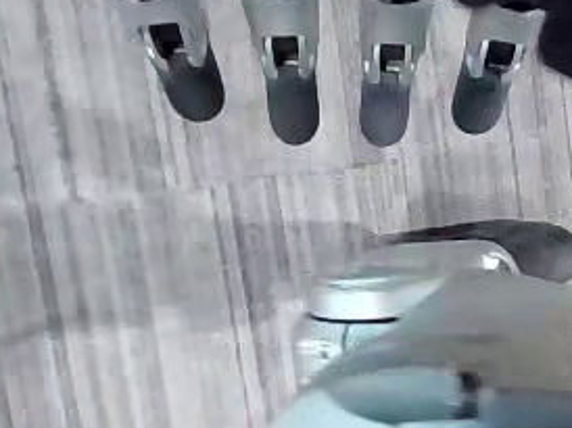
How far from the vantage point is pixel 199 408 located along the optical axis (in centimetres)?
61.6

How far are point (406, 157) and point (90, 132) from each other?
0.917 ft

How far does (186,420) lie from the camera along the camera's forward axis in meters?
0.62

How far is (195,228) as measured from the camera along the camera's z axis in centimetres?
60.6

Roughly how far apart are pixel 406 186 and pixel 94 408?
353 millimetres

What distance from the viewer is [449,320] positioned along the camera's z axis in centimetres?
10.8

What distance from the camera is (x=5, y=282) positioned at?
61.7cm

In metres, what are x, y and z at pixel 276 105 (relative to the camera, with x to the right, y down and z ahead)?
(-0.002, -0.033, 0.203)

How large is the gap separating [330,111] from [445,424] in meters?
0.52

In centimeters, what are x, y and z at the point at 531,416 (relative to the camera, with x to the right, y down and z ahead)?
(3.1, 2.5, 7.8)

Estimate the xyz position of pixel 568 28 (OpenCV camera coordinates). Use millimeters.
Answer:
(34, -22, 76)

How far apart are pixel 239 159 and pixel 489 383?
52.5 cm

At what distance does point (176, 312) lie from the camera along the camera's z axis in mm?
610

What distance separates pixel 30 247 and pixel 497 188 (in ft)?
1.39

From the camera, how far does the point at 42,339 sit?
620 millimetres

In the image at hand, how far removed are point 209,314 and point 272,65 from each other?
0.45 m

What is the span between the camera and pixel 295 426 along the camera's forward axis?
9.8 centimetres

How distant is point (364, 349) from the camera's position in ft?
0.36
